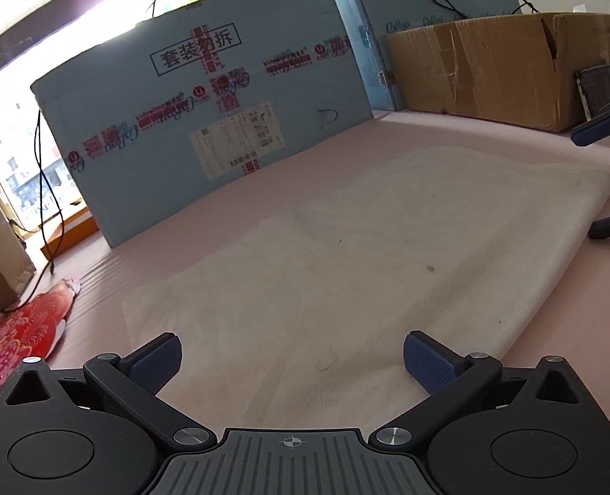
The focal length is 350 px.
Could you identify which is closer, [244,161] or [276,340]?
[276,340]

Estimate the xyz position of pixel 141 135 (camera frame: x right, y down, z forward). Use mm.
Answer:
(-222, -153, 415)

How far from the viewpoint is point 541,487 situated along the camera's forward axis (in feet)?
0.12

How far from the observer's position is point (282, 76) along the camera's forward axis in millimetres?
469

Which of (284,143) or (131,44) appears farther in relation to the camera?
(284,143)

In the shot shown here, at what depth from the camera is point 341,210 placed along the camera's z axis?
0.981 ft

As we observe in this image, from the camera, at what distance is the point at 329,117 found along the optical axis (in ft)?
1.71

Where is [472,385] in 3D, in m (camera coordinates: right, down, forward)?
(0.043, 0.035, 0.076)

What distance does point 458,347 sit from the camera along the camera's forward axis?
139mm

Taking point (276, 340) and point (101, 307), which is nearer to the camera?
point (276, 340)

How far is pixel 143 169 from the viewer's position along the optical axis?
1.416 ft

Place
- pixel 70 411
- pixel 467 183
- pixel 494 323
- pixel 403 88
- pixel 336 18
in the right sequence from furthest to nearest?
pixel 403 88 > pixel 336 18 > pixel 467 183 > pixel 494 323 > pixel 70 411

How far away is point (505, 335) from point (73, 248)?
67.0 centimetres

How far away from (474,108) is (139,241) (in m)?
0.49

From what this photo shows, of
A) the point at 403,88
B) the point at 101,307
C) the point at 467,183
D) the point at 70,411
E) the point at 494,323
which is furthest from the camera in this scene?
the point at 403,88

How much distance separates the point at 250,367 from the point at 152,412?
11.4 cm

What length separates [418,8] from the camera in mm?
496

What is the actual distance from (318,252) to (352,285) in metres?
0.05

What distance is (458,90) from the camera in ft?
1.35

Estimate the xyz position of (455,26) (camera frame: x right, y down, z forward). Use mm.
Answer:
(191, -278, 339)

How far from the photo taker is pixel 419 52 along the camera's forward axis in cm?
43.4

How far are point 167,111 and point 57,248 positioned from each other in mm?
366

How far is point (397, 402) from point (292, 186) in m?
0.31
